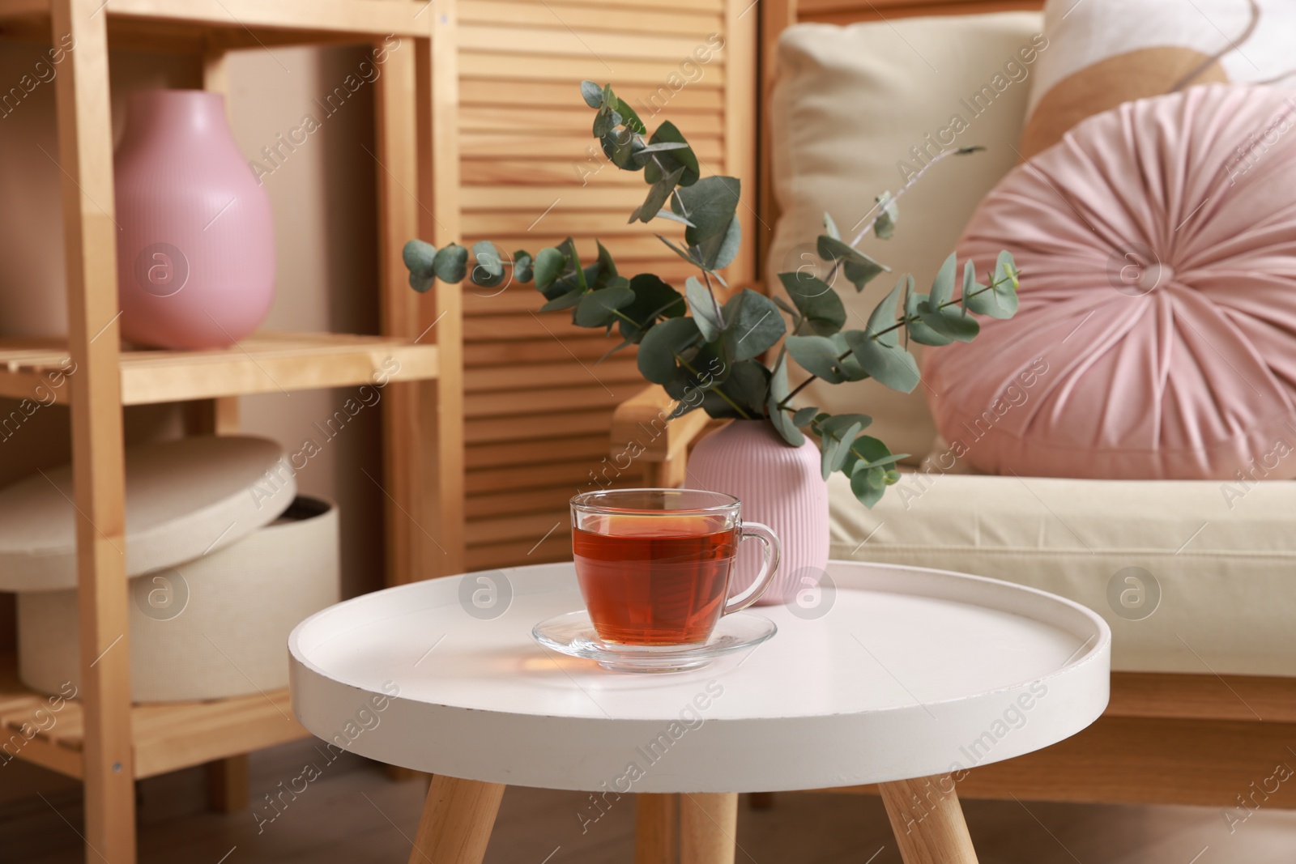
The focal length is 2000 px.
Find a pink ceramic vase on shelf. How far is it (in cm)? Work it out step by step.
Position in the image: (189, 224)
Opposite edges: (172, 90), (202, 346)
Apparent size = sqrt((202 - 172)^2 + (346 - 90)^2) = 258 px
Real size ≈ 22.5 cm
Distance from the camera = focal length * real size / apparent size = 2000 * 22.5 / 258 = 174.4 cm
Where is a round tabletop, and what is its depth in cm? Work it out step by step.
Position in the image: (717, 717)
Opposite edges: (296, 691), (1106, 678)
Apparent size = sqrt((1106 - 296)^2 + (691 - 678)^2) = 810 px
Real size ≈ 47.8 cm
Distance from the camera = focal length * real size / apparent size = 2000 * 47.8 / 810 = 118.0 cm
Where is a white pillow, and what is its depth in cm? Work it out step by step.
Position in the image: (875, 148)
Opposite edges: (840, 408), (922, 19)
Apparent size = sqrt((922 - 840)^2 + (408 - 19)^2) = 398 px
Real size ≈ 41.8 cm
Distance from the camera = focal length * real size / apparent size = 2000 * 41.8 / 398 = 210.1 cm
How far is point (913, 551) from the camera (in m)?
1.623
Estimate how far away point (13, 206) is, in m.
1.888
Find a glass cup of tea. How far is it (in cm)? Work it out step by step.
Position in the image: (662, 563)
Opposite edges: (577, 561), (777, 566)
Apparent size = sqrt((777 - 577)^2 + (566 - 561)^2) = 200 px
Real size ≈ 12.1 cm
Distance from the camera = focal length * real size / apparent size = 2000 * 12.1 / 200 = 121.0 cm
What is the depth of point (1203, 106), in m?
1.808
